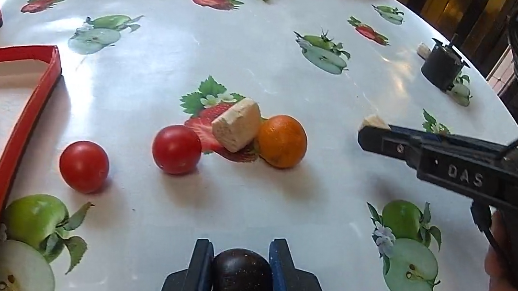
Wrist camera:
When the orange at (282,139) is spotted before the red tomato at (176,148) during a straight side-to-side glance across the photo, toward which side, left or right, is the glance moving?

Left.

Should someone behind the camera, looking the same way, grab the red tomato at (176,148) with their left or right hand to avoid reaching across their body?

Left.

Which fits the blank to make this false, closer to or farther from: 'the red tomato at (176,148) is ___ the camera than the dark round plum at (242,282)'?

Closer to.

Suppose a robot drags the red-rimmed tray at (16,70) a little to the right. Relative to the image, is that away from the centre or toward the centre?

Toward the centre.

